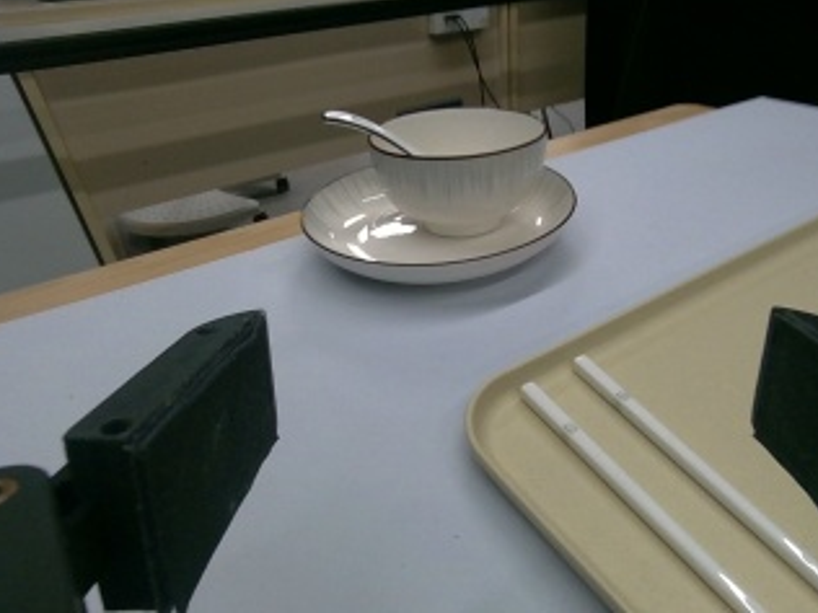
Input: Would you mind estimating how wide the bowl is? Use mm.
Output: The width across the bowl works out to 100 millimetres.
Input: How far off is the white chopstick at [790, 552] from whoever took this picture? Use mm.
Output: The white chopstick at [790, 552] lies at roughly 177 millimetres from the camera.
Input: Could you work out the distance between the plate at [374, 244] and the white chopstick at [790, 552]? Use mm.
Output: The vector from the plate at [374, 244] to the white chopstick at [790, 552] has a length of 282 millimetres.
